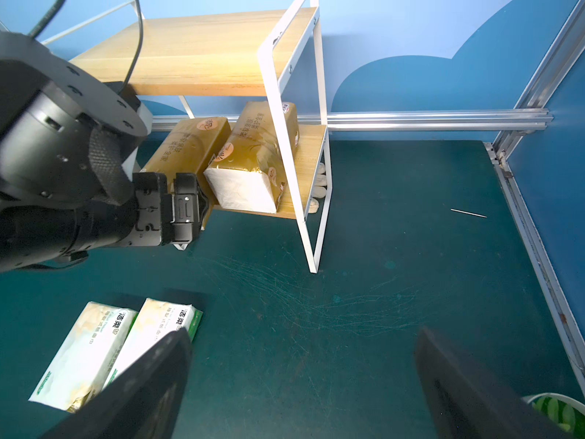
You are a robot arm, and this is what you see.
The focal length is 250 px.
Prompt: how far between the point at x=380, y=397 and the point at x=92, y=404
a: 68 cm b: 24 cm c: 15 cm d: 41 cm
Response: d

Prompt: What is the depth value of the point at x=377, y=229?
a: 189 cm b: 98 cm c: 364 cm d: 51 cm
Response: d

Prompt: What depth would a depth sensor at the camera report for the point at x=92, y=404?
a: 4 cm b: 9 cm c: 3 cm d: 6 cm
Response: d

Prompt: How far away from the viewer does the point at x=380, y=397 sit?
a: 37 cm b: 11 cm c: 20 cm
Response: a

